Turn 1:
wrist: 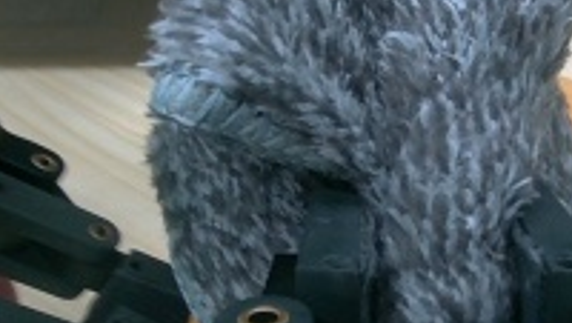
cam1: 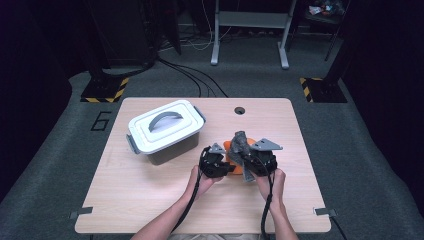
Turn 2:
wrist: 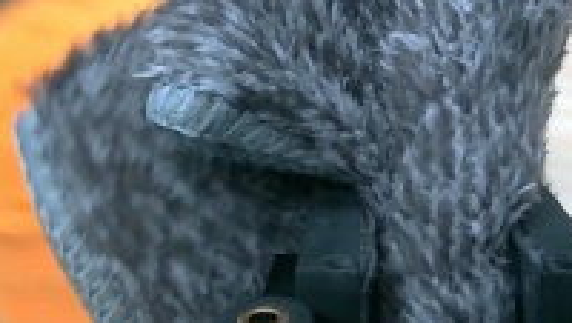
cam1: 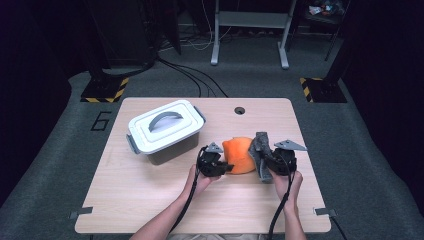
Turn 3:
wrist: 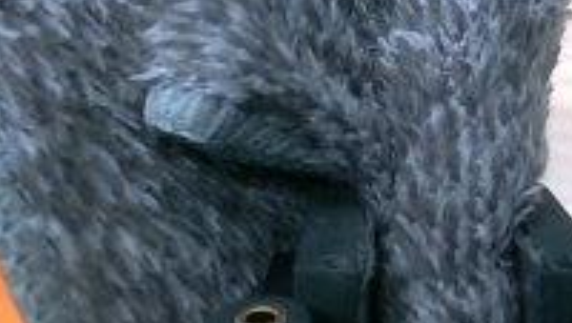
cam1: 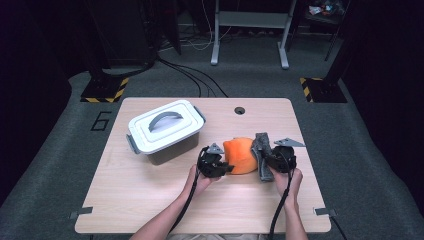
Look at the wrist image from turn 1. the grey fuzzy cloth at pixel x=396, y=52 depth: 8.8 cm
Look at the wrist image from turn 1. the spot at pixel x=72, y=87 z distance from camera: 30.6 cm
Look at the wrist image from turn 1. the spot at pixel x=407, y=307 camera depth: 7.8 cm
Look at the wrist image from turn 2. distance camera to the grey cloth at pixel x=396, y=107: 8.7 cm
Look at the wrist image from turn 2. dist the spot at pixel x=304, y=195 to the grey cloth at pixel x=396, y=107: 2.2 cm
